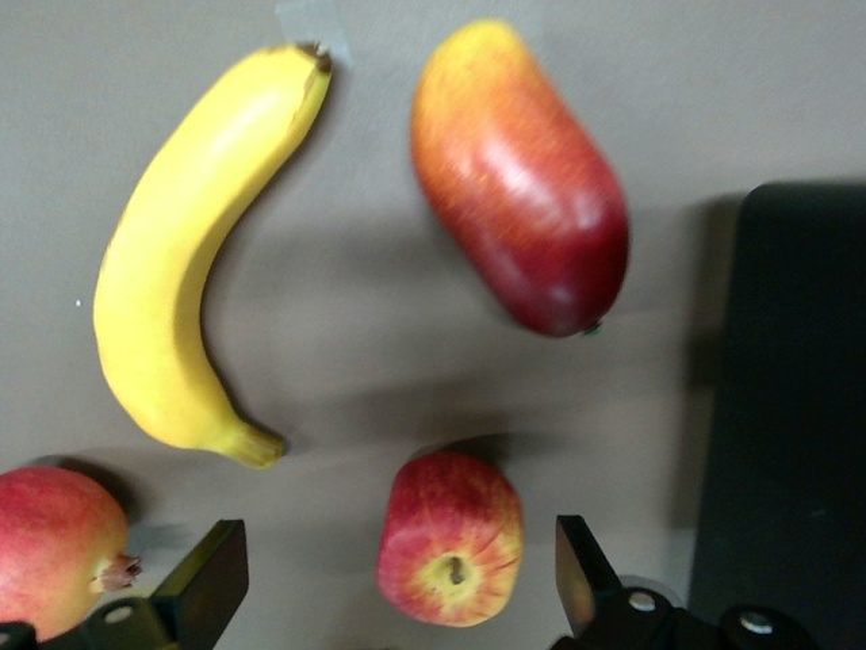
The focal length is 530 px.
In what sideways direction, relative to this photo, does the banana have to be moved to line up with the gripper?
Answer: right
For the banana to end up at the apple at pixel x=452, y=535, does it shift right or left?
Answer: right
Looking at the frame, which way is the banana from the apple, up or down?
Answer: up
